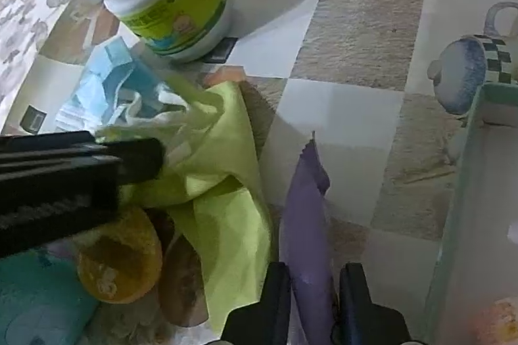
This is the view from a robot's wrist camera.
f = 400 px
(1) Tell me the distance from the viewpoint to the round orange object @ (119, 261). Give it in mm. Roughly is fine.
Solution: The estimated depth of the round orange object @ (119, 261) from the camera is 181 mm.
